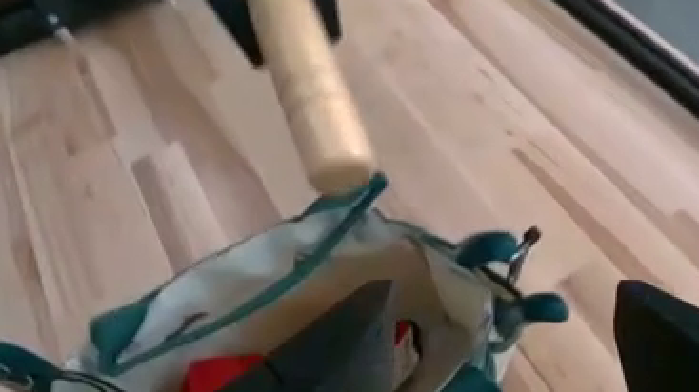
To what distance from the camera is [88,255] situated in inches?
20.23

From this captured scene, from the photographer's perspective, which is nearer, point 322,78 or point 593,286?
point 322,78

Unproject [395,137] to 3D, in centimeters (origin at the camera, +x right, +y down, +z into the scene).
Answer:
(4.0, -4.8, 51.6)

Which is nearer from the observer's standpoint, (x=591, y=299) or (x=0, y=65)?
(x=591, y=299)

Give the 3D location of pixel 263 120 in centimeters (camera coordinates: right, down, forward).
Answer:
(-7.2, -6.5, 55.8)

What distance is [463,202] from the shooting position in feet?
1.518

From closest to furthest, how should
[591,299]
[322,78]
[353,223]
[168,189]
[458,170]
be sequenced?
[322,78] → [353,223] → [591,299] → [458,170] → [168,189]

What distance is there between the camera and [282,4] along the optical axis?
6.44 inches

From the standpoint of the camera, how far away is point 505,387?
0.377m

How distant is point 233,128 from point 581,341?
343 mm

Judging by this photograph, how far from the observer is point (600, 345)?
14.82 inches

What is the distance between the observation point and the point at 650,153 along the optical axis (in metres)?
0.449

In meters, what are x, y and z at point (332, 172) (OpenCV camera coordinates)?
(-0.003, -0.005, 0.143)

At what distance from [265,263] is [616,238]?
0.251m

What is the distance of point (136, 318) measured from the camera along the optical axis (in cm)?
29.7

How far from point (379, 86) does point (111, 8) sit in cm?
31.9

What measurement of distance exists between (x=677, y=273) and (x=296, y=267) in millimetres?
259

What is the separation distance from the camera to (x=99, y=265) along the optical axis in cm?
50.5

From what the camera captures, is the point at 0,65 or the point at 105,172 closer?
the point at 105,172

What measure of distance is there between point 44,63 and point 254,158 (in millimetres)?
277

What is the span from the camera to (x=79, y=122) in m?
0.607

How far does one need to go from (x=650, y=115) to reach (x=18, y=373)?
1.461ft

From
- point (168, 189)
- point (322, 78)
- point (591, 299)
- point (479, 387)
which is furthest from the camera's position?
point (168, 189)
